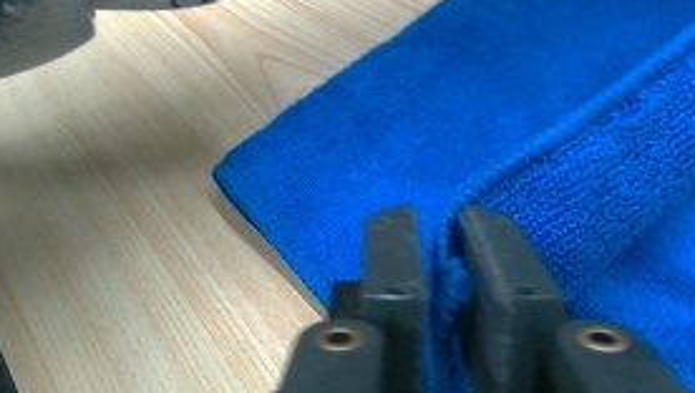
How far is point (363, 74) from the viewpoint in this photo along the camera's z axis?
19.7cm

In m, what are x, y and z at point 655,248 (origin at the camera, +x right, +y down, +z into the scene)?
(0.076, 0.013, 0.129)

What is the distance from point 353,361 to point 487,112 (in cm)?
13.1

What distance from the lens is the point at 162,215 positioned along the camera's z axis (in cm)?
19.0

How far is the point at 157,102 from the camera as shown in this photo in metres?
0.225

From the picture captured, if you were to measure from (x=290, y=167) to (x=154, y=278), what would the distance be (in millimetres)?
55

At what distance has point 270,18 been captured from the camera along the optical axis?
0.239 meters

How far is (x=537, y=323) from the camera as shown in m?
0.069

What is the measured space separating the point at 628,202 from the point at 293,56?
0.146 metres

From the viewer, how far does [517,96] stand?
17.9 centimetres

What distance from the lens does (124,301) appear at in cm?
17.3

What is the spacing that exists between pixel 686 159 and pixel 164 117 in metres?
0.179

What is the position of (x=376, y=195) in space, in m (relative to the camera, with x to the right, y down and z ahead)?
(0.009, 0.000, 0.169)

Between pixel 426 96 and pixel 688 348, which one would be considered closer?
pixel 688 348

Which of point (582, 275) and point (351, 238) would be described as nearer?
point (582, 275)

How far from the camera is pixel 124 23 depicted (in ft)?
0.860

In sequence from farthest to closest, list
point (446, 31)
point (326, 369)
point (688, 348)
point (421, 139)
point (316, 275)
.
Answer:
point (446, 31)
point (421, 139)
point (316, 275)
point (688, 348)
point (326, 369)

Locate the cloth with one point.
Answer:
(449,280)
